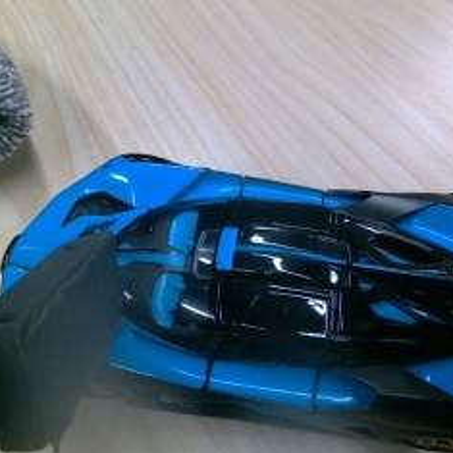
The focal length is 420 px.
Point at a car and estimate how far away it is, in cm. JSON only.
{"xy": [290, 284], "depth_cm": 9.4}
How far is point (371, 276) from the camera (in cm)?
9.6
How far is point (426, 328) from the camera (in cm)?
9.6
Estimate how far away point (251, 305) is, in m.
0.095
